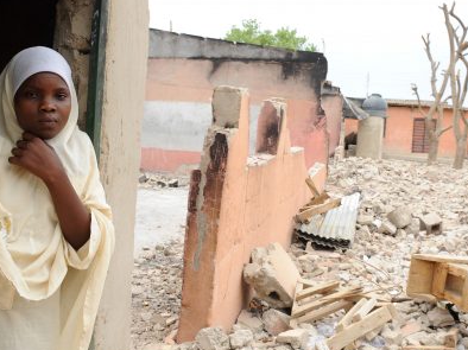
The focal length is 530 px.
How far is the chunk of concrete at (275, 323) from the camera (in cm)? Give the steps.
Edge pixels: (262, 322), (289, 322)
Real size: about 24.1 cm
Size in pixels = 289 - 262 = 27 px
Depth = focal length * real size / size in pixels = 530 * 24.1 / 27 = 473.1 cm
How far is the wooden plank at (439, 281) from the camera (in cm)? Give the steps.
Edge pixels: (442, 262), (437, 299)
Real size: about 33.7 cm
Size in pixels = sqrt((442 - 437)^2 + (299 - 262)^2) = 37 px
Depth = focal length * real size / size in pixels = 530 * 33.7 / 37 = 482.7 cm
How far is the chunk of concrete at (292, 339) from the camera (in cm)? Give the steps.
Edge pixels: (275, 337), (309, 337)
Real size: about 26.6 cm
Size in pixels = 309 - 275 = 34 px
Depth = focal length * real size / size in pixels = 530 * 26.6 / 34 = 414.6 cm
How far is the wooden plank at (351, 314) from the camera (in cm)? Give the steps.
Edge pixels: (366, 298), (337, 331)
Real size: about 38.2 cm
Size in pixels = sqrt((366 - 337)^2 + (331 - 298)^2) = 44 px
Depth = focal length * real size / size in pixels = 530 * 38.2 / 44 = 460.1 cm
